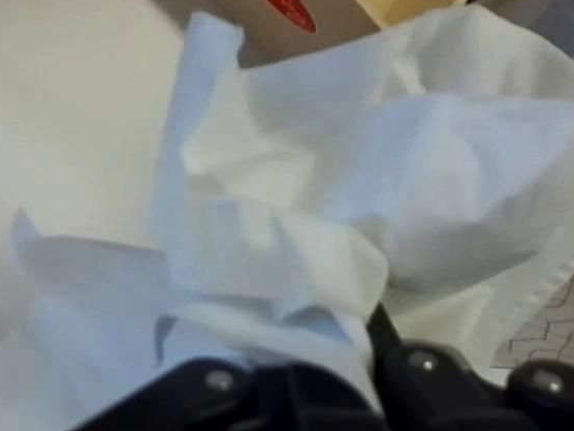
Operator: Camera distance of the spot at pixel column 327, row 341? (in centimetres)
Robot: 13.5 centimetres.
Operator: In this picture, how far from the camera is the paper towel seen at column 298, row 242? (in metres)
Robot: 0.139 metres.
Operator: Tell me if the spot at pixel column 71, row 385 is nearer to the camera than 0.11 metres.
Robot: No.
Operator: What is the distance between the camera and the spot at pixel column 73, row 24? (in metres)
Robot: 0.284 metres.
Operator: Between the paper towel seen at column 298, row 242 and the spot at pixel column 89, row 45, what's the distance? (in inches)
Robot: 7.1 inches.
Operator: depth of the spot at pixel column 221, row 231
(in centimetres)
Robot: 14.1 centimetres.
